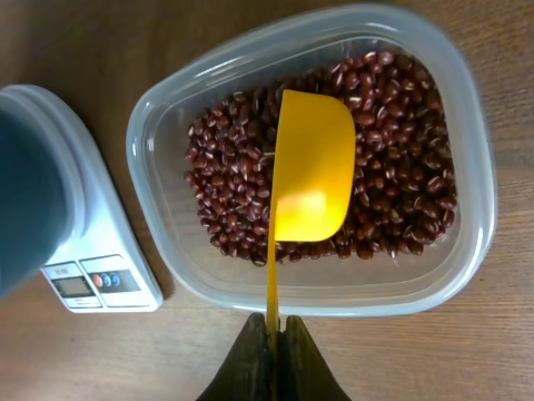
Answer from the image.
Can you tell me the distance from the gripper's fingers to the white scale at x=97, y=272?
Around 29.5 cm, I'd say.
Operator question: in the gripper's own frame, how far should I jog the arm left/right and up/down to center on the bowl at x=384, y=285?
To center the bowl at x=384, y=285 on the tool axis, the gripper moves 6.3 cm to the right and 6.8 cm down.
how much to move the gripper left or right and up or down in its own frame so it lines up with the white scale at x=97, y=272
It's 17.2 cm to the left and 12.9 cm down.
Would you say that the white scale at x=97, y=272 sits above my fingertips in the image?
Yes.
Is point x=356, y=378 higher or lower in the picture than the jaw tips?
Point x=356, y=378 is lower in the picture.
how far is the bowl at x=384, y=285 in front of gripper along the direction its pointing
10.7 cm from the fingertips.
